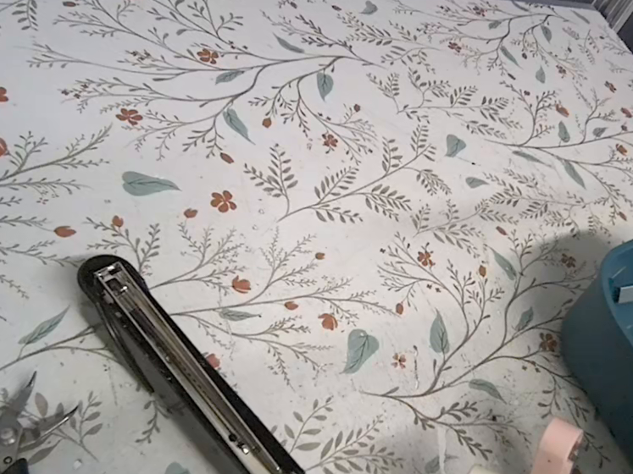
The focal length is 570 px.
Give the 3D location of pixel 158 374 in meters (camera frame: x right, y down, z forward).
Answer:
(-0.073, 0.063, 0.277)

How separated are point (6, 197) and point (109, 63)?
128mm

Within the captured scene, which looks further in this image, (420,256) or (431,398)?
(420,256)

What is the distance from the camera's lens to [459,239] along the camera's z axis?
0.428 metres

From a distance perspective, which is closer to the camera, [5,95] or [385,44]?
[5,95]

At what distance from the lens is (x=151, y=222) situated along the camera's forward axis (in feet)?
1.172

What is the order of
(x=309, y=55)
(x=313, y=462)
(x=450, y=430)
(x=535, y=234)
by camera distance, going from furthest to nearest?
1. (x=309, y=55)
2. (x=535, y=234)
3. (x=450, y=430)
4. (x=313, y=462)

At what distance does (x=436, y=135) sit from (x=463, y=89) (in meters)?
0.084

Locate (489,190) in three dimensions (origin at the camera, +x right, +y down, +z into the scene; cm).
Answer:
(14.7, -3.4, 47.5)

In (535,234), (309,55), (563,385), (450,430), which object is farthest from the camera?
(309,55)

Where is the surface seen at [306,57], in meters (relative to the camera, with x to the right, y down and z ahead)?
(-0.004, -0.135, 0.504)

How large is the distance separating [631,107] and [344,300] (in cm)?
48.1

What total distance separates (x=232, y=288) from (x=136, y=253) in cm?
5.5

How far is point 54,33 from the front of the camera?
16.85 inches

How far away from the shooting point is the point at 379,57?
54.0 centimetres

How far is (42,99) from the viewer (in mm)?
389

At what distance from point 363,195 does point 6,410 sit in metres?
0.255

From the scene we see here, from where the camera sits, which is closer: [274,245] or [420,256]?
[274,245]

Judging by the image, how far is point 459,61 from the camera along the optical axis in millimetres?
580

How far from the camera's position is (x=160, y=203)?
36.8 cm

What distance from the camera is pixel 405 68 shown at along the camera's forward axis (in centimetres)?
54.0

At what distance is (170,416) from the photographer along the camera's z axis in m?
0.288

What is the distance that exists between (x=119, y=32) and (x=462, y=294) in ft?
0.977
